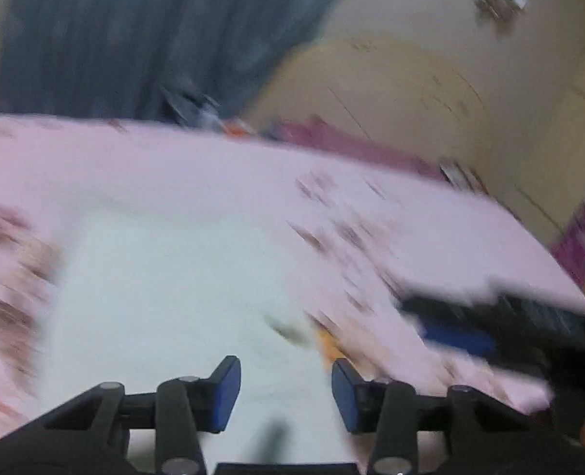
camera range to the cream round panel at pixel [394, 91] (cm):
167
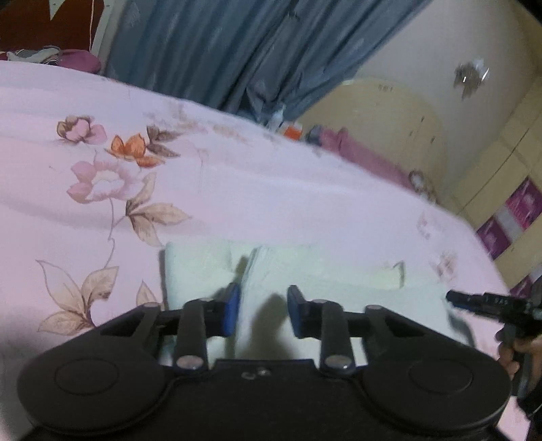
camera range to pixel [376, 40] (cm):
106
